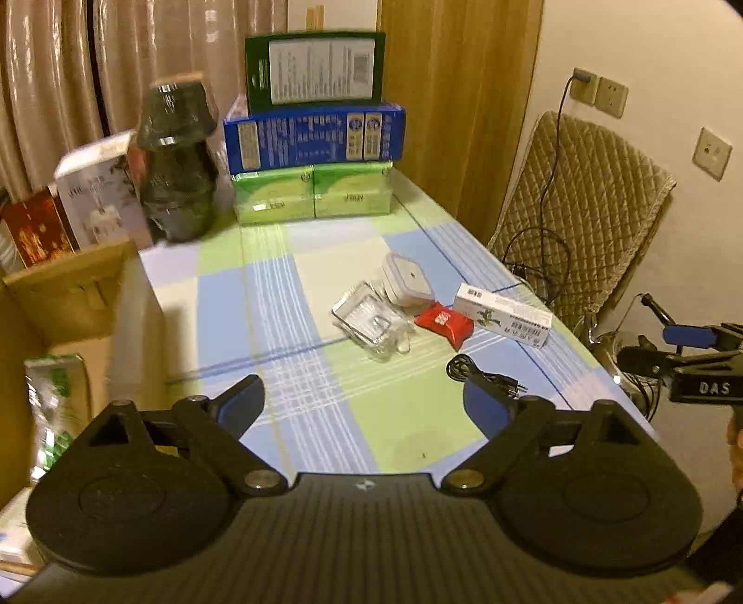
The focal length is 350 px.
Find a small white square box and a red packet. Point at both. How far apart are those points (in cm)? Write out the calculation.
Small white square box: pixel (406, 281), depth ≈ 39.9 cm
Red packet: pixel (444, 323), depth ≈ 39.4 cm
Gap in the image plane ≈ 6.5 cm
Depth gap = 39.9 − 39.4 = 0.5 cm
Distance = √(gap in the image plane² + depth gap²) = √(6.5² + 0.5²) = 6.5 cm
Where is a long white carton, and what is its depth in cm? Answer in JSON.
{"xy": [504, 316], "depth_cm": 39.3}
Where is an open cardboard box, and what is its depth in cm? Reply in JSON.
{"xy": [70, 288], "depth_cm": 30.2}
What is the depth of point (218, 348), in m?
0.375
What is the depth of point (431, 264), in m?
0.506
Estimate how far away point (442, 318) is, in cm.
40.0
